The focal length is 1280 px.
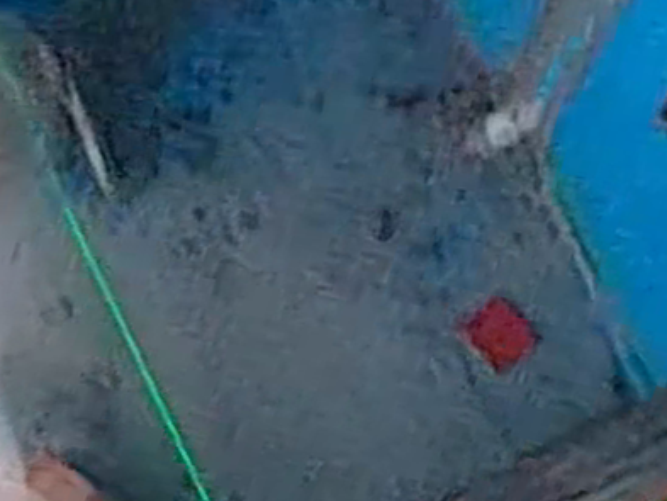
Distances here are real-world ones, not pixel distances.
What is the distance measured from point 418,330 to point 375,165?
0.202 meters

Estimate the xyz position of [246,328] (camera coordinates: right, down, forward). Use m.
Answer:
(-0.100, 0.090, 1.465)

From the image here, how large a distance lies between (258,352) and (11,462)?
306mm

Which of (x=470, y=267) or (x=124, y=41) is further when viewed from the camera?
(x=470, y=267)

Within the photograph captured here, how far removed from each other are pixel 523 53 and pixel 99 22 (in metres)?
0.494

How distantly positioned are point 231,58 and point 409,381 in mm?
425

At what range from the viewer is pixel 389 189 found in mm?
1536

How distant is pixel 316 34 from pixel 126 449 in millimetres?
521

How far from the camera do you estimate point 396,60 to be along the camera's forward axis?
5.011 ft

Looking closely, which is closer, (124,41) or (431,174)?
(124,41)

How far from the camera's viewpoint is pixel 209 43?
1.450 meters

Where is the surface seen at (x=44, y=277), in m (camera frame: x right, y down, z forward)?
(-0.321, 0.030, 1.403)

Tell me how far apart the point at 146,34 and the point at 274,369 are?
0.401 m

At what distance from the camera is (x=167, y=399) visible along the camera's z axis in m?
1.419

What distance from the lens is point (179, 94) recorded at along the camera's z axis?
144.6 centimetres

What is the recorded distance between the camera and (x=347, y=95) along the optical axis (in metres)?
1.517

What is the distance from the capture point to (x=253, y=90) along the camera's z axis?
58.29 inches

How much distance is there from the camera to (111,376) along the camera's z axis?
1403 mm

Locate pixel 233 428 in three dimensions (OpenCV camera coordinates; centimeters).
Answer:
(-11.3, 20.1, 143.0)

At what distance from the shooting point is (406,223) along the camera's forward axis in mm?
1540
